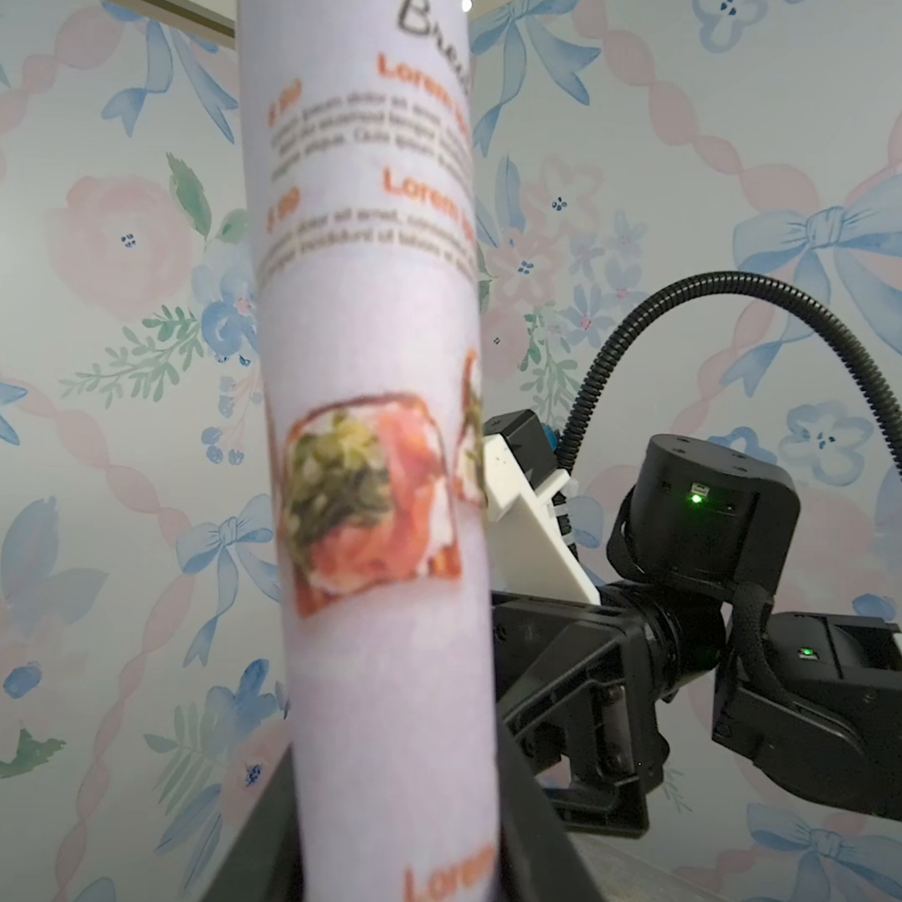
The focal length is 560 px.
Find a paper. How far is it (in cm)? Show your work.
Pixel: (350, 16)
Endpoints: (268, 417), (480, 409)
Size in pixels = √((480 − 268)² + (417 − 409)²) = 212 px
Actual size ≈ 2.5 cm
Depth = focal length × actual size ÷ size in pixels = 560 × 2.5 ÷ 212 = 6.6 cm
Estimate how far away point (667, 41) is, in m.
0.544
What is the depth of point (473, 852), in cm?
6.2
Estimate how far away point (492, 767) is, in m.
0.066
